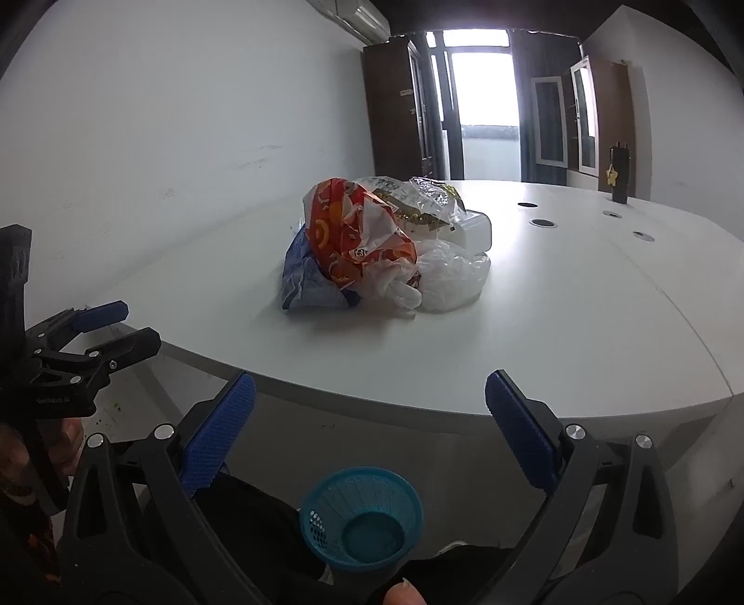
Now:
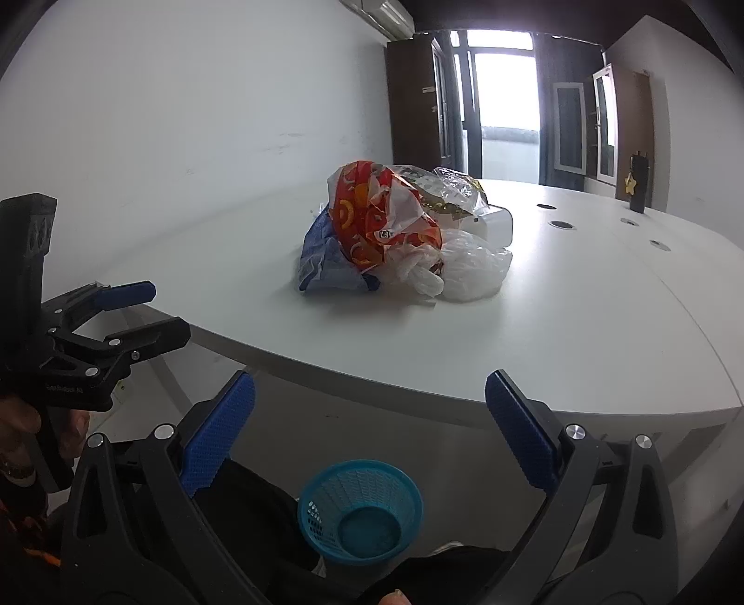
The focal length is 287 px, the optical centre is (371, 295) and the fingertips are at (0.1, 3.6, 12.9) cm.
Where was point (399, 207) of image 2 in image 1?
[373, 225]
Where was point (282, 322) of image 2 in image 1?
[267, 343]
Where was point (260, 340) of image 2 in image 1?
[247, 361]
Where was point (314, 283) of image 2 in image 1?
[295, 302]
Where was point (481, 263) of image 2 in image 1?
[457, 273]
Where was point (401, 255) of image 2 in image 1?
[379, 270]
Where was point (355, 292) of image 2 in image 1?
[336, 308]
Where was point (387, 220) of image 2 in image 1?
[361, 238]
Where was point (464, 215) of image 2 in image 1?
[441, 224]
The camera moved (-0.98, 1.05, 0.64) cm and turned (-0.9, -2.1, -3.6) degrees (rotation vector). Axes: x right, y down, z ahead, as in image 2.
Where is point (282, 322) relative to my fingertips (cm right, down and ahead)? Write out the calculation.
Match in image 1: (267, 343)
Lens distortion: small
With the camera's turn undone = (267, 343) rotated by (0.9, 2.1, 3.6) degrees = (276, 332)
Disparity in y = 332 - 322 = 10 px
Pixels from centre = 332 - 295 = 37 px
Depth = (focal length * move down - pixels from centre * move ahead) / disparity = (287 * 1.05 - 37 * 0.64) / 10 = (301.35 - 23.68) / 10 = 277.67 / 10 = 27.8 cm
Right of the camera: about -9.0 cm
Down from the camera: about 2.7 cm
Offset = (right, down, depth) - fingertips = (-9.0, 2.7, 27.8) - (0.1, 3.6, 12.9) = (-9.1, -0.9, 14.9) cm
Between the fingers? no
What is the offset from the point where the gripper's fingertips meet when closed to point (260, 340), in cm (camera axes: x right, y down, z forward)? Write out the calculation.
Match in image 1: (247, 361)
Lens distortion: small
With the camera's turn undone = (247, 361) rotated by (0.9, 2.1, 3.6) degrees = (256, 348)
Disparity in y = 348 - 340 = 8 px, too small to triangulate
Estimated depth: about 24.3 cm
Right of the camera: about -10.0 cm
Down from the camera: about 4.0 cm
Offset = (right, down, depth) - fingertips = (-10.0, 4.0, 24.3) - (0.1, 3.6, 12.9) = (-10.1, 0.4, 11.4) cm
Between the fingers? no
